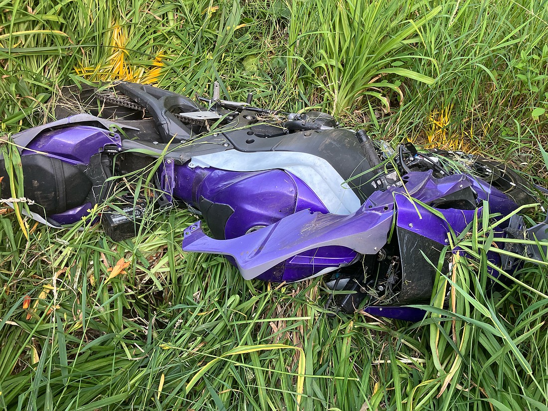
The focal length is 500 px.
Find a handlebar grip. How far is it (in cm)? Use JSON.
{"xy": [368, 148], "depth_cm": 162.4}
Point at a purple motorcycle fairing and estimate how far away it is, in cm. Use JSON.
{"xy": [339, 226], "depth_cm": 142.9}
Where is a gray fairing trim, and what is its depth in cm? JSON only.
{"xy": [295, 166], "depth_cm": 160.2}
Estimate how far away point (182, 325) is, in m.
1.658
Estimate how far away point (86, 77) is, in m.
2.169
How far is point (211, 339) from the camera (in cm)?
164.3
